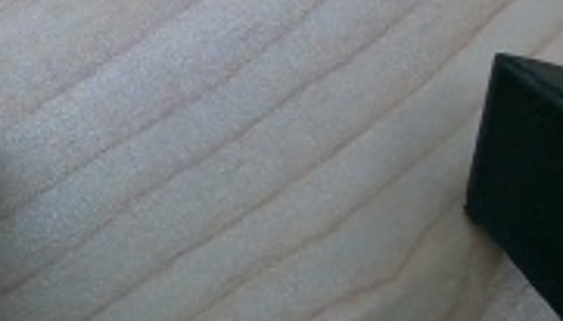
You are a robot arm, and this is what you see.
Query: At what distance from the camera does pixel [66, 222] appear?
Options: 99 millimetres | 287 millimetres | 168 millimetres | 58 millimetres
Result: 99 millimetres
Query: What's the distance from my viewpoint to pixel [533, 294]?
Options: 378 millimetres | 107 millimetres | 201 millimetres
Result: 107 millimetres
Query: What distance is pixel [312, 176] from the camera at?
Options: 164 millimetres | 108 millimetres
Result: 108 millimetres
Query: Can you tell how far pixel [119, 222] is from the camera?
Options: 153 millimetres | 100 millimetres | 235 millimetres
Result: 100 millimetres
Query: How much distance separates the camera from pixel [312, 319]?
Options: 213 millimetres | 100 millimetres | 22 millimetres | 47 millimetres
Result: 100 millimetres
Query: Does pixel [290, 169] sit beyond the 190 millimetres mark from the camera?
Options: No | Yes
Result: No
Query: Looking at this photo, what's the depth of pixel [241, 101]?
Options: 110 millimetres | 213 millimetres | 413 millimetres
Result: 110 millimetres
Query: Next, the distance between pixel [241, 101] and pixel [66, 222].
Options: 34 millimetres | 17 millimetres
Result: 34 millimetres
